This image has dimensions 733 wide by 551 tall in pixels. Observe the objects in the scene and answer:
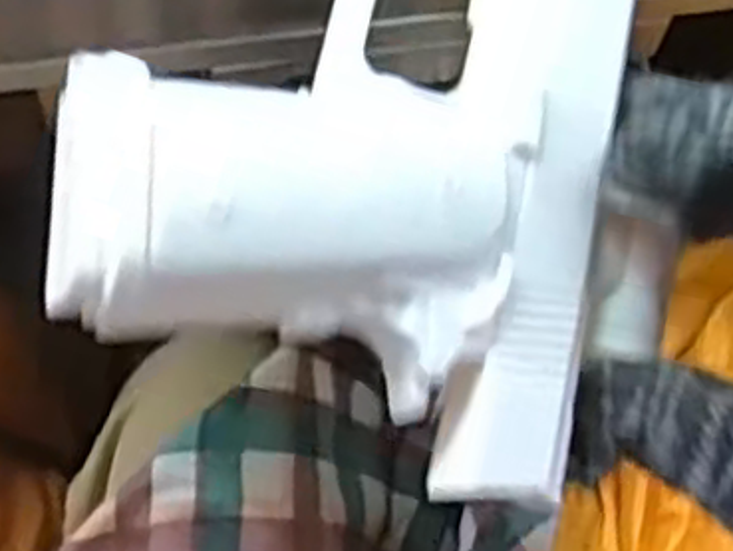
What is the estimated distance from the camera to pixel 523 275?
236 mm

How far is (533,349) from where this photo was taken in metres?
0.23

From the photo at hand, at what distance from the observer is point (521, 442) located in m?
0.23

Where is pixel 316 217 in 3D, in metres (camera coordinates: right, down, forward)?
(-0.008, -0.010, 0.215)

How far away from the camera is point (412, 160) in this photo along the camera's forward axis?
0.23m

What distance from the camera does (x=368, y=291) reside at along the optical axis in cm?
22.2

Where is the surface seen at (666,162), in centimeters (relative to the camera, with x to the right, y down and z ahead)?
(5.7, -2.2, 23.2)

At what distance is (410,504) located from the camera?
24.19 inches

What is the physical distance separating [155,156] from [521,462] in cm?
8.8

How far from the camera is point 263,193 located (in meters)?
0.21

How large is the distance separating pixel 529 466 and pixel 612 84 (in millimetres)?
80

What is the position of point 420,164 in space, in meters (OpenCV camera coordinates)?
(0.010, -0.021, 0.225)

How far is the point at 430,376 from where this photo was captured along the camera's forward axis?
227 mm

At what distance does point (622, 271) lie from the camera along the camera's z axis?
0.831ft
